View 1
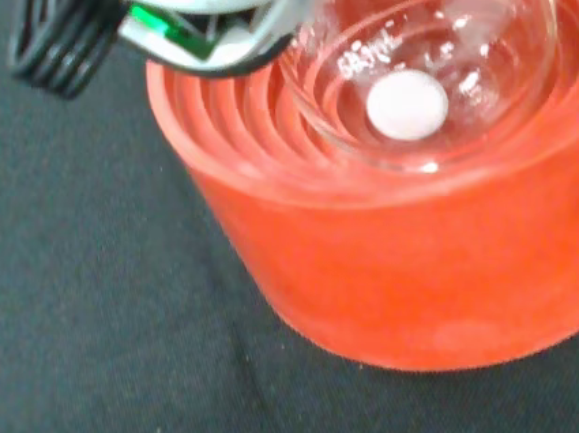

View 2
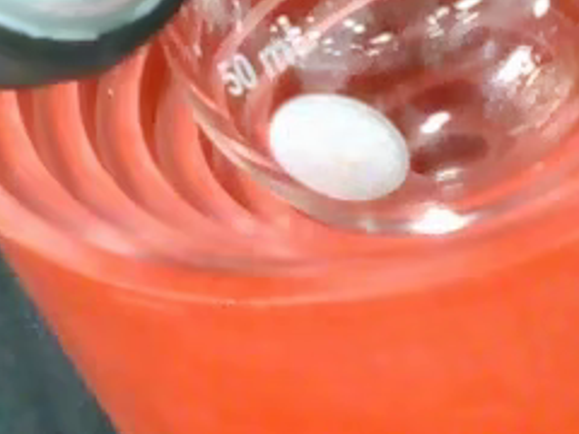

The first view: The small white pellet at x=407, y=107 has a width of 14 mm.
